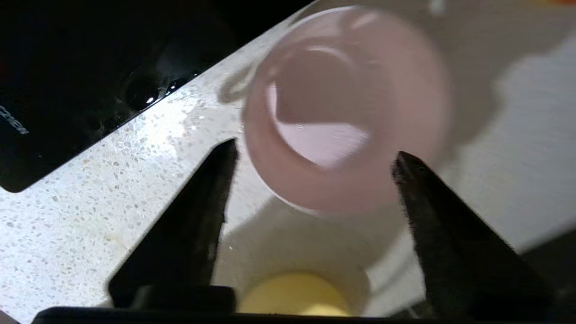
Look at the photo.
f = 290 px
> Work out how far the pink bowl @ (347,108) is from the camera's viewpoint.
213 millimeters
> I need to know if the yellow bowl @ (292,295) is closer than 100 millimeters to the camera.
nope
> Camera distance of the surface at (159,96)?
193 millimeters
